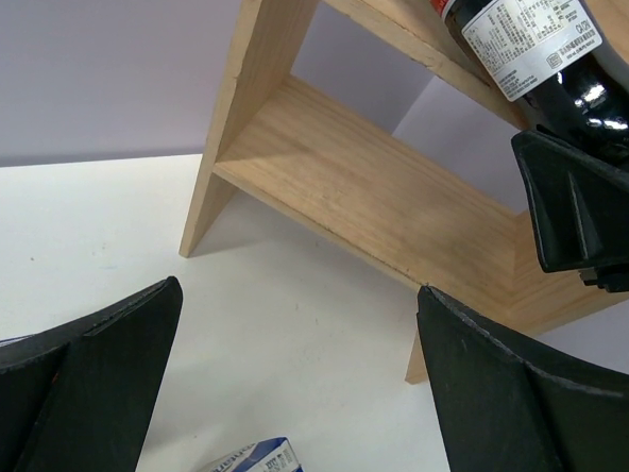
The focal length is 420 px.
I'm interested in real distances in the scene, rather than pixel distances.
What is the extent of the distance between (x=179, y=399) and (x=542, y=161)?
45.8cm

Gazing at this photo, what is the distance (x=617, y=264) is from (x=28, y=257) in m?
0.592

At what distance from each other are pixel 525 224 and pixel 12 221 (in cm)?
66.7

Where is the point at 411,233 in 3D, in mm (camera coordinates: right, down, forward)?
(112, -3, 480)

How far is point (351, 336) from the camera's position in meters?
0.626

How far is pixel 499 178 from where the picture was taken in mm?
714

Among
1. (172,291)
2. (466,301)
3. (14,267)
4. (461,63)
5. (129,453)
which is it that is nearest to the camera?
(129,453)

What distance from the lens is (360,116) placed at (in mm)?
555

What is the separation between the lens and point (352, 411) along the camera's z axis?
0.567 metres

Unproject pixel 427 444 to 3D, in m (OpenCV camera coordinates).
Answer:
(0.161, 0.297, 0.583)

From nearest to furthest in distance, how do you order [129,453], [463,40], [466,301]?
[129,453] → [463,40] → [466,301]

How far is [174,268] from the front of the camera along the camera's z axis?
1.886 feet

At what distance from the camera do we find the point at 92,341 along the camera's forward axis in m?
0.092

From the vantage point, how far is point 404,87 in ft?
2.614

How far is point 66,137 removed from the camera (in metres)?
0.556

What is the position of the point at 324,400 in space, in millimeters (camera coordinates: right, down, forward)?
(14, 223, 561)

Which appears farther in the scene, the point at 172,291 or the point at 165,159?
the point at 165,159

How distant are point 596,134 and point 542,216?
0.050m

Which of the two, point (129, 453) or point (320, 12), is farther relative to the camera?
point (320, 12)

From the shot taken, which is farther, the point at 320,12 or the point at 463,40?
the point at 320,12

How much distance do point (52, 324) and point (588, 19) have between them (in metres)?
0.567

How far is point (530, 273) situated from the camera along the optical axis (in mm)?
487

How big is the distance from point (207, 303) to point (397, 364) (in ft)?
0.983
